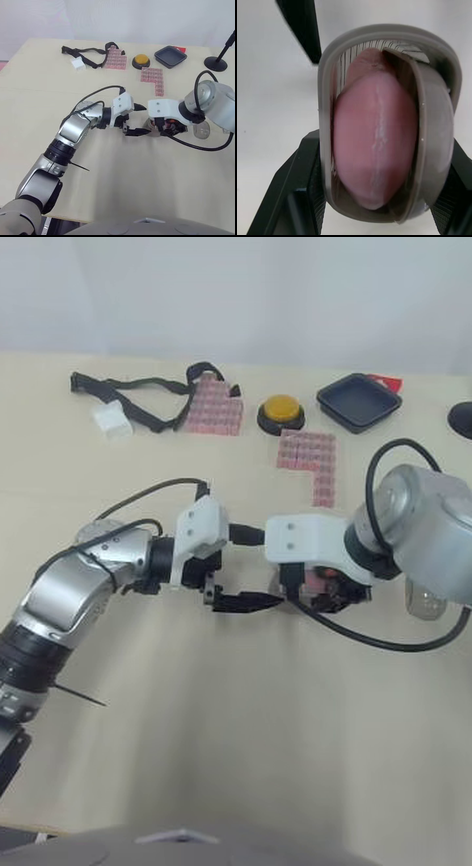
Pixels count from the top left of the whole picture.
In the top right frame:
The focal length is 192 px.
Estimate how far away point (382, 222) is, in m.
0.064
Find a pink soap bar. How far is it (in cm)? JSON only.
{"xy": [375, 142], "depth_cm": 5.5}
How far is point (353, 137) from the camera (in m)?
0.057
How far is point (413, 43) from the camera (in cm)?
6.9
